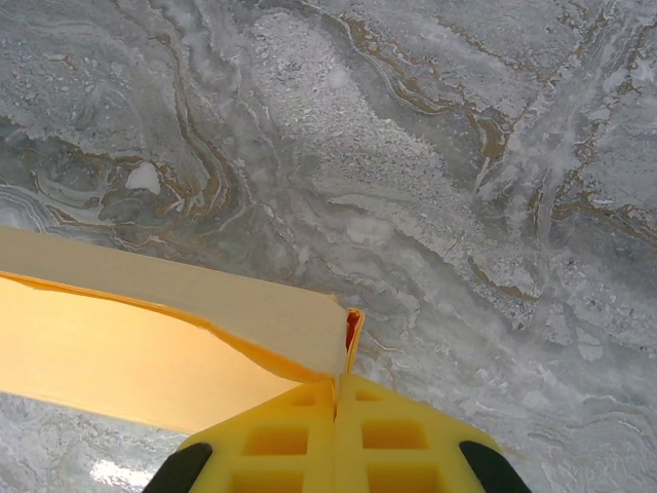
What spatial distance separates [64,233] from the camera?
231 mm

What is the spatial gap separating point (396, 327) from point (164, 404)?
127 millimetres

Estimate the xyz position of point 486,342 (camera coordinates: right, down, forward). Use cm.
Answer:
(8.0, 4.9, 20.4)

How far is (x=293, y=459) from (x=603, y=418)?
7.84 inches

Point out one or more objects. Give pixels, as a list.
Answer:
- paper box [154,349]

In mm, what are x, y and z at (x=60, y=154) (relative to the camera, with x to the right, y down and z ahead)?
(-163, -56, 240)

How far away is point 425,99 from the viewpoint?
0.750 feet

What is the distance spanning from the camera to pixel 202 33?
247 millimetres

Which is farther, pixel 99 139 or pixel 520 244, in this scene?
pixel 99 139

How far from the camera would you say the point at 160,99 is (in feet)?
0.79

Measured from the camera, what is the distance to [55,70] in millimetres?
250

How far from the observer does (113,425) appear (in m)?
0.21

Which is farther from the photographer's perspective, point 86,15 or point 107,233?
point 86,15

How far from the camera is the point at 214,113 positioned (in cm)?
23.7

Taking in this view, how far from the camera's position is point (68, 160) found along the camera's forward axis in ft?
0.78

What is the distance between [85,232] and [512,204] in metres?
0.24

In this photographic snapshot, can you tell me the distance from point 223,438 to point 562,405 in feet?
0.63

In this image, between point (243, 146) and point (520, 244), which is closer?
point (520, 244)
